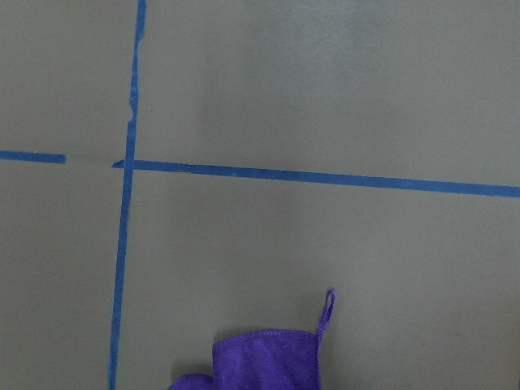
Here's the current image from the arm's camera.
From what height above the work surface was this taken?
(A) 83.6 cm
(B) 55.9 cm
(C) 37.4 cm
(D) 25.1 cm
(C)
